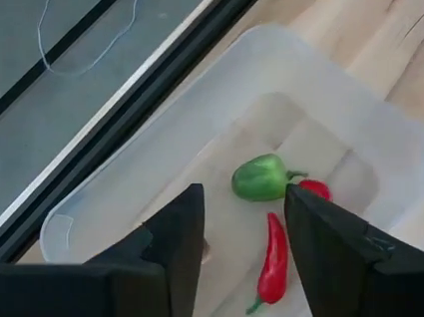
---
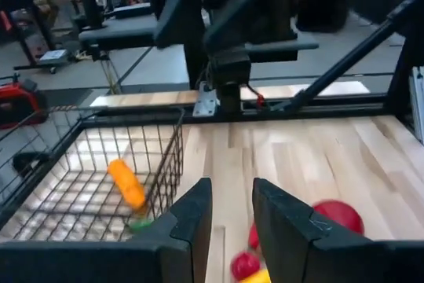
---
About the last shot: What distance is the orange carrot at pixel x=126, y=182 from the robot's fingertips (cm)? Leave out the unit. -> 34.1
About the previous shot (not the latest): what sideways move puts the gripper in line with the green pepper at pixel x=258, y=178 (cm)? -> right 1.6
